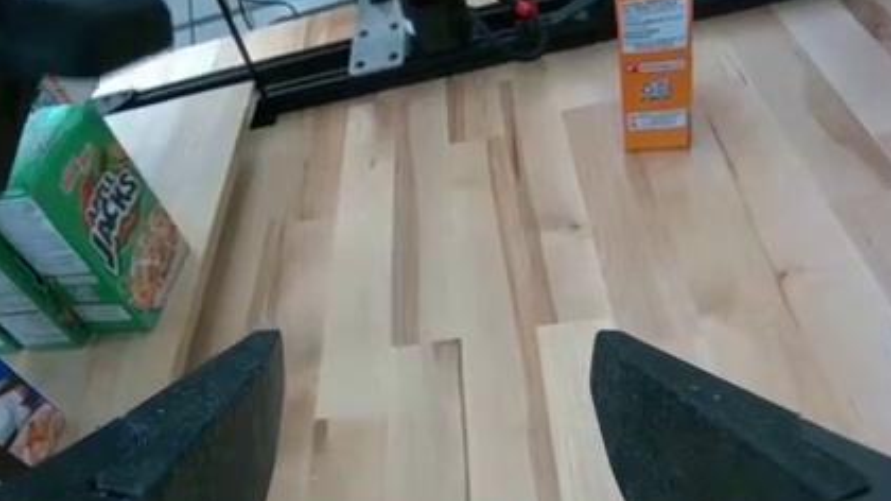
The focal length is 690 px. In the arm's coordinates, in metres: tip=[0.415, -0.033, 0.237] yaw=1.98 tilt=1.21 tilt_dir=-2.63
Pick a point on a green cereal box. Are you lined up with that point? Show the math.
Green cereal box: at (77, 213)
Where the gripper would land, going straight down: below the picture
Offset right in the picture ≈ -0.203 m
Offset up in the picture ≈ 0.215 m
Picture right, in the arm's axes = (cos(yaw), sin(yaw)) = (cos(1.98), sin(1.98)) = (-0.398, 0.917)
Picture up, in the arm's axes = (-sin(yaw), cos(yaw)) = (-0.917, -0.398)
Move = offset right × picture right + offset up × picture up = -0.203 × (-0.398, 0.917) + 0.215 × (-0.917, -0.398) = (-0.116, -0.272) m
Target = tip + move = (0.415, -0.033) + (-0.116, -0.272) = (0.299, -0.305) m
Distance to move = √((-0.116)² + (-0.272)²) = 0.296 m
Lined up (within 0.02 m)? 0.296 ≥ 0.02, so no
